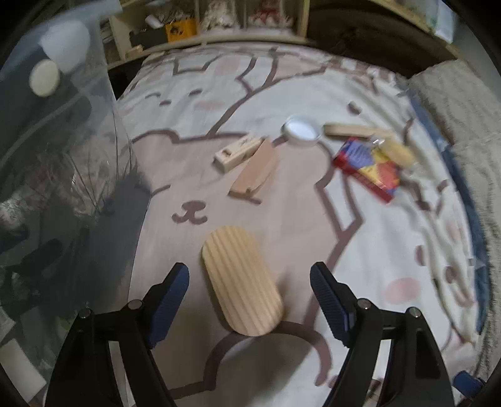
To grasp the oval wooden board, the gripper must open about four centimetres.
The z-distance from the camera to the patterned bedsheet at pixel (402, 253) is fifteen centimetres.
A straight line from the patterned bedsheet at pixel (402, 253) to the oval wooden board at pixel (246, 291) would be seventeen centimetres long.
